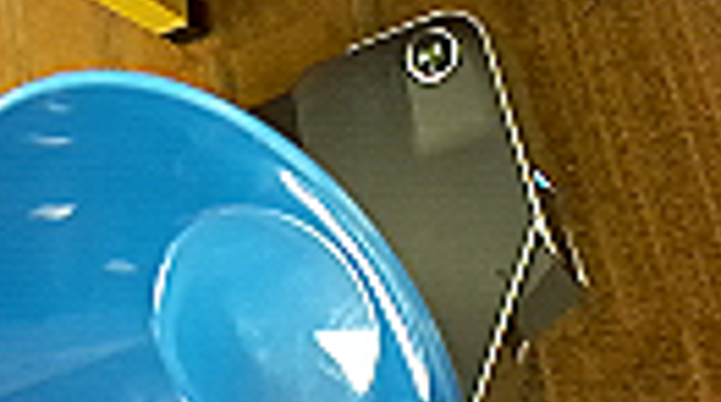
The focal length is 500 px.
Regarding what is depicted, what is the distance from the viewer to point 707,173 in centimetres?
67.3

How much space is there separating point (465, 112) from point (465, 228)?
0.12 metres

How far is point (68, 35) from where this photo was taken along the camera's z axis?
1164 mm

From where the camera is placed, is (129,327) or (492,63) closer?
(129,327)

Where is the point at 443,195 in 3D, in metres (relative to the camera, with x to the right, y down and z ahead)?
(0.082, -0.005, 0.495)

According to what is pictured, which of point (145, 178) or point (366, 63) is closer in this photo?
point (145, 178)

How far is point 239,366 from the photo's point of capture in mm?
185

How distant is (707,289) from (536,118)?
0.32 m

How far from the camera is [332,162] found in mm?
555

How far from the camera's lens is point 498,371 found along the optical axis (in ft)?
1.55

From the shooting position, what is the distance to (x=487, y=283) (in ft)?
1.50

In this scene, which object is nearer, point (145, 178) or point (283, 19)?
point (145, 178)

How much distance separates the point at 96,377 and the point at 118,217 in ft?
0.20

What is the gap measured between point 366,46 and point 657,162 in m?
0.44

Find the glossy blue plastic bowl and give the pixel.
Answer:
[167,300]

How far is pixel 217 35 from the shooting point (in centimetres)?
98.9

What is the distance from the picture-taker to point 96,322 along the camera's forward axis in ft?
0.61

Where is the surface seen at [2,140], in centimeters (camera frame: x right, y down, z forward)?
(-10.6, -1.8, 14.6)
